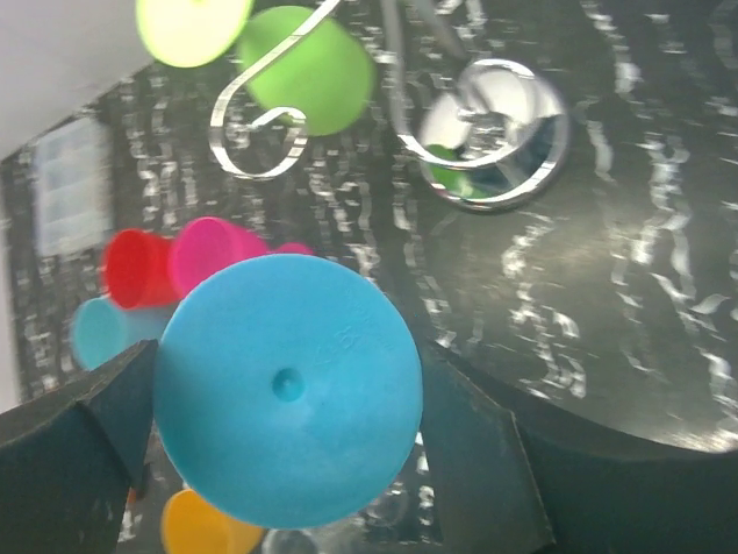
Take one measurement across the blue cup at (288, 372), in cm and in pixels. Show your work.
Real span ≈ 7.0 cm
Opposite edges: (288, 255), (288, 528)
Span in the image = 528 − 255 = 273 px
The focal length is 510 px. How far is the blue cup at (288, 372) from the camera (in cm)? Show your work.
Distance from the camera = focal length × real span / span in the image = 510 × 7.0 / 273 = 13.1 cm
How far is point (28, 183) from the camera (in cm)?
92.2
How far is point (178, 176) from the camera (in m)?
0.730
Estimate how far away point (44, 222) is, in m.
0.821
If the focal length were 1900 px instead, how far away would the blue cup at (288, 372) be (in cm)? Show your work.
Distance from the camera = focal length × real span / span in the image = 1900 × 7.0 / 273 = 48.7 cm
